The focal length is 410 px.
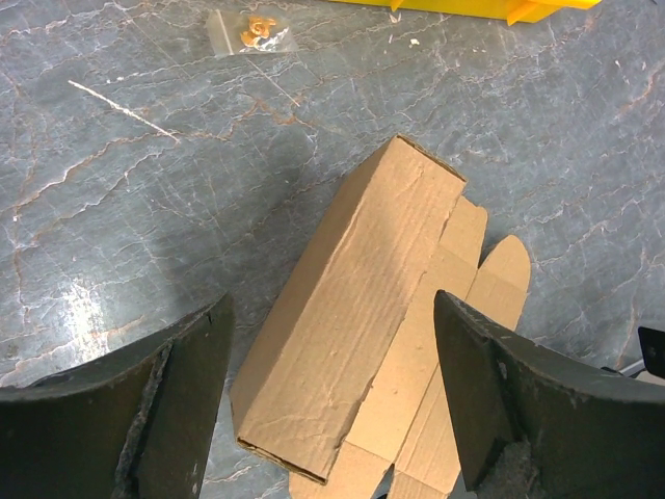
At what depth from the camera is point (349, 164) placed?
31.3cm

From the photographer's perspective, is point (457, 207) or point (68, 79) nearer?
point (68, 79)

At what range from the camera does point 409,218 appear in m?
0.22

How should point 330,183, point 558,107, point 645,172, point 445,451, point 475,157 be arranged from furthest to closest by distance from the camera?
point 645,172 > point 558,107 > point 475,157 > point 445,451 > point 330,183

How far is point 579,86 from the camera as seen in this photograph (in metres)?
0.42

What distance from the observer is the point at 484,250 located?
362 mm

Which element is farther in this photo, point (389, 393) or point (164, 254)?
point (389, 393)

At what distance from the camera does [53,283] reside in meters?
0.24

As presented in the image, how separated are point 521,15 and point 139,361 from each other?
40.5cm

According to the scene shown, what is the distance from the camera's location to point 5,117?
0.23 m

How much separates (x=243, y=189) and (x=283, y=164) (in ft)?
0.11

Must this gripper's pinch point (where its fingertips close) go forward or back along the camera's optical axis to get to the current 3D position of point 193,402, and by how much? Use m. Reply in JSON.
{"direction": "back", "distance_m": 0.043}

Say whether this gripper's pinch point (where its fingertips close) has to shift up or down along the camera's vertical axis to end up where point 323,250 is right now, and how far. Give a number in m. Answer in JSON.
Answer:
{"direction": "up", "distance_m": 0.020}

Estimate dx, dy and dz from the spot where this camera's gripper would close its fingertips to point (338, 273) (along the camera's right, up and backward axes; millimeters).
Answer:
(2, 7, -59)

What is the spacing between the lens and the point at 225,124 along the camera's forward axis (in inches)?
10.91

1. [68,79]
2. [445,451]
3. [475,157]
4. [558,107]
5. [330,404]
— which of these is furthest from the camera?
[558,107]

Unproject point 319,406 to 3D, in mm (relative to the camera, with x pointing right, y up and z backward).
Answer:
(-10, -77, -199)

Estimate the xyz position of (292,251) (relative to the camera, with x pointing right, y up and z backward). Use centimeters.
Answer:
(-3.3, 0.0, -29.3)

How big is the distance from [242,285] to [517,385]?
22.3cm

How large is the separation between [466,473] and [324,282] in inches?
4.41

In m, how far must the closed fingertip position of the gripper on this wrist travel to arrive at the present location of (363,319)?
0.07

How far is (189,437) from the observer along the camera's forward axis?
103mm

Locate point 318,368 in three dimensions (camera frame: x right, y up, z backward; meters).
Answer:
(-0.010, -0.058, -0.201)

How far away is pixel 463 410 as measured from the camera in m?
0.11

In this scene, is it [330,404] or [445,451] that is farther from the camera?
[445,451]

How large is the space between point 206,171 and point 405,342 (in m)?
0.20

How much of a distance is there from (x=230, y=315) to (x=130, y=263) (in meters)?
0.14
